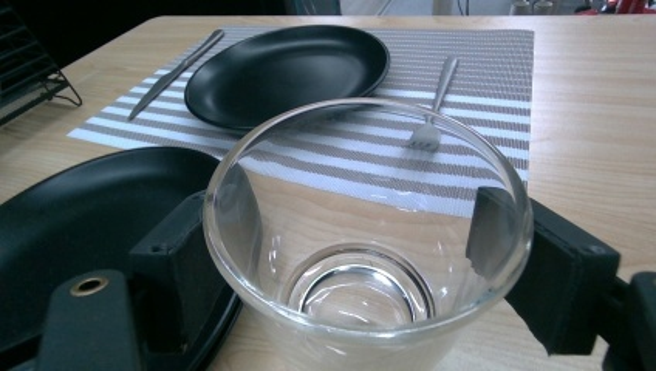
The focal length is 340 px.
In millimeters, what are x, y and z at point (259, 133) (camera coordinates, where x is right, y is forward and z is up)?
(-19, 96, 15)

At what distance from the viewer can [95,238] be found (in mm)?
230

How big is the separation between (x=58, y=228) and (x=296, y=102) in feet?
0.72

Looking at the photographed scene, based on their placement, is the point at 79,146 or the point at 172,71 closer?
the point at 79,146

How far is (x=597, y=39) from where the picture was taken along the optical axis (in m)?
0.35

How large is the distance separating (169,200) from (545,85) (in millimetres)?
340

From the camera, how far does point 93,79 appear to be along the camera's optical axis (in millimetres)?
469

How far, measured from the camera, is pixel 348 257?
0.14m

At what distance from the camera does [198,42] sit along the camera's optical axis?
50.8cm

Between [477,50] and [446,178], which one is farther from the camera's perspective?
[477,50]

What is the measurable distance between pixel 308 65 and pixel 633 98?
302 mm

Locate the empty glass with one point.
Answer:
[364, 255]

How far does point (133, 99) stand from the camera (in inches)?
16.02

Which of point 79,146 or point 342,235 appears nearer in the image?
point 342,235

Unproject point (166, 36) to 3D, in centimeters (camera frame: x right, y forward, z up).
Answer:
(-26.5, 55.1, 24.6)

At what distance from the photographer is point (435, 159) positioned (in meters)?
0.10

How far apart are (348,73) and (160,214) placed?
232 millimetres

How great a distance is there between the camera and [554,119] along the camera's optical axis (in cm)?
27.4
